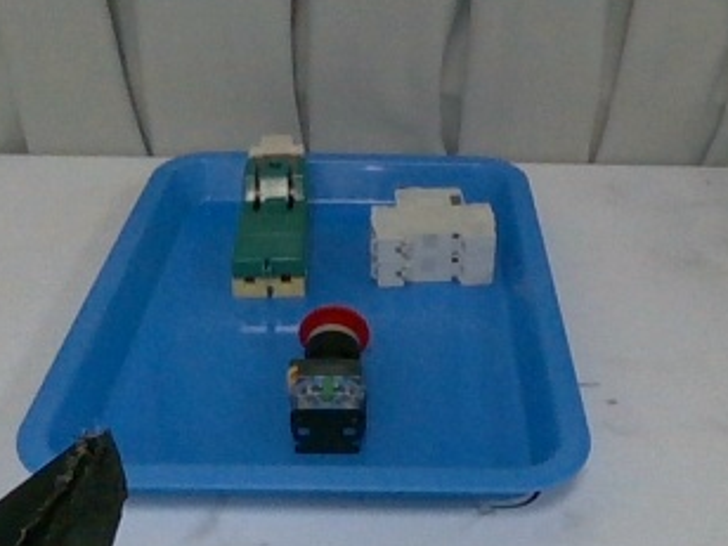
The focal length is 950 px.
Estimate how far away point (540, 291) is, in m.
0.548
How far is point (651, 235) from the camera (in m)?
0.680
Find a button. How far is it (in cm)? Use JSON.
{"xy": [329, 381], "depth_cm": 46.1}
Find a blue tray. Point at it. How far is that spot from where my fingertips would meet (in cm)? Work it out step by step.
Where the fingertips would meet: at (486, 446), depth ~ 10.2 cm
Blue tray: at (145, 377), depth ~ 52.2 cm
Ahead = object depth - fingertip depth = 52.2 - 10.2 = 42.0 cm
Right of the fingertips ~ -15.2 cm
Down from the fingertips ~ 5.0 cm
Total distance = sqrt(ahead**2 + right**2 + down**2) = sqrt(42.0**2 + (-15.2)**2 + 5.0**2) = 44.9 cm
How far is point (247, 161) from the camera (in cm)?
69.1
